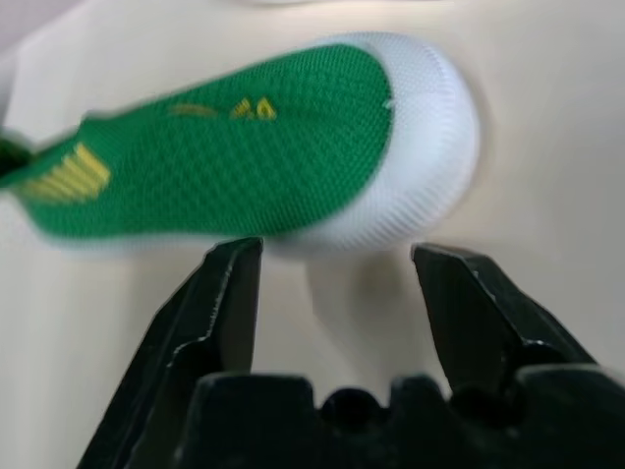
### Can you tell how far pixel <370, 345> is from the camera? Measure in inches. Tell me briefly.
Maybe 4.2 inches.

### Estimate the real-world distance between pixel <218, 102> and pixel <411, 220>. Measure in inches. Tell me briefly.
Straight line: 3.0 inches.

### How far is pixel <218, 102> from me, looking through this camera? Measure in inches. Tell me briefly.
5.2 inches from the camera.

